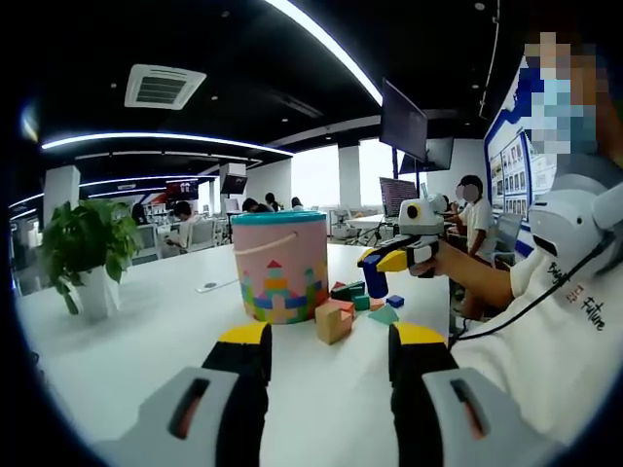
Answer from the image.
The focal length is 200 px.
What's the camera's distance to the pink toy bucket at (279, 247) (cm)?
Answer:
33.5
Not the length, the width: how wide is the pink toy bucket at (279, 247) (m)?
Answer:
0.172
